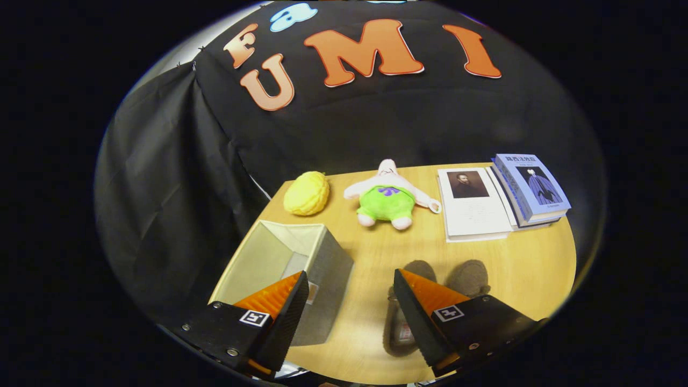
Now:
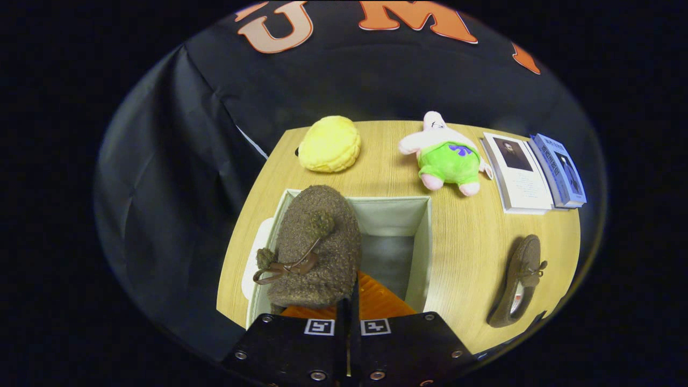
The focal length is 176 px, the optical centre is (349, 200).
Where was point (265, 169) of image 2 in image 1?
[264, 211]
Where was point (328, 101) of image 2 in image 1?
[319, 157]
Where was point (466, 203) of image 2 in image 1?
[405, 237]
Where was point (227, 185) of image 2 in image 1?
[238, 222]
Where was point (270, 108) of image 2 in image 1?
[274, 161]
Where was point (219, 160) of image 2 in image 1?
[233, 200]
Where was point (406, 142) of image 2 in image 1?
[349, 190]
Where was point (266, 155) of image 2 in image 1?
[270, 200]
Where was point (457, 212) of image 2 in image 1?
[394, 245]
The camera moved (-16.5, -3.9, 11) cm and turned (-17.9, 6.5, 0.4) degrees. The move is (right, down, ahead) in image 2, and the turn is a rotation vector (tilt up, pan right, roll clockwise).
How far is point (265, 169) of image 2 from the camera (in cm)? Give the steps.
In image 1: (264, 211)
Lens distortion: too large to triangulate
Depth by eye ≈ 54.2 cm
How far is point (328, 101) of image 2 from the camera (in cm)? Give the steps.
In image 1: (319, 157)
Lens distortion: too large to triangulate
Depth by eye ≈ 56.7 cm
